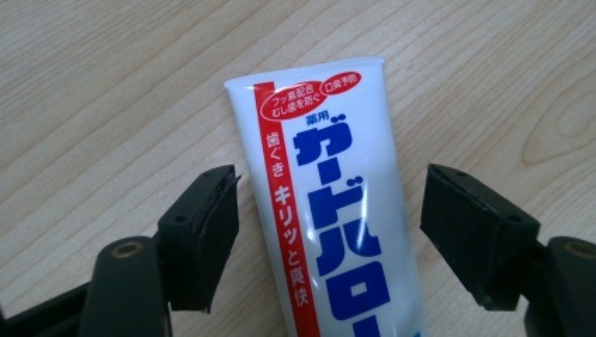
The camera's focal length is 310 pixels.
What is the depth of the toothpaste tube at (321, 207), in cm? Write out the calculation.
Physical span ≈ 4.6 cm
Edge pixels: (262, 217), (401, 195)
Span in the image = √((401 - 262)² + (217 - 195)²) = 141 px
Distance from the camera = focal length · physical span / span in the image = 310 · 4.6 / 141 = 10.1 cm
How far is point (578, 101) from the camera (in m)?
0.124
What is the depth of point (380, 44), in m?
0.125
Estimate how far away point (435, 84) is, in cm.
12.4
